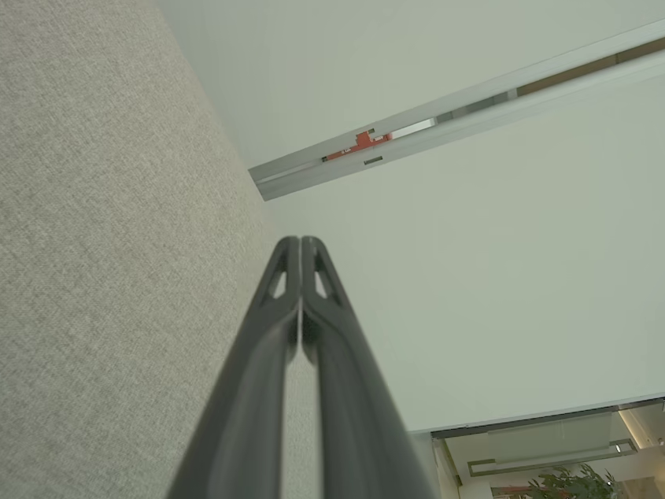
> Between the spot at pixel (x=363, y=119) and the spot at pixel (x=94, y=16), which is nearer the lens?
the spot at pixel (x=94, y=16)
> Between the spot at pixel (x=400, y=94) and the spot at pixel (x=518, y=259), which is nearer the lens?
the spot at pixel (x=400, y=94)
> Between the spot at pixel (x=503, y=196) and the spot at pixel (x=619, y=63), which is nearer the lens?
the spot at pixel (x=619, y=63)
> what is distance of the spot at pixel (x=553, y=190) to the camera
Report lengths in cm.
about 75.6 cm
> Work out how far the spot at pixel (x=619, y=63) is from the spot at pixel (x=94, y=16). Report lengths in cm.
about 74.4 cm
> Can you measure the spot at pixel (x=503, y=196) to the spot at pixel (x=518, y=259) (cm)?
about 16.0 cm
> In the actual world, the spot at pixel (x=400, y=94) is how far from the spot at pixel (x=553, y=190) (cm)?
about 34.5 cm
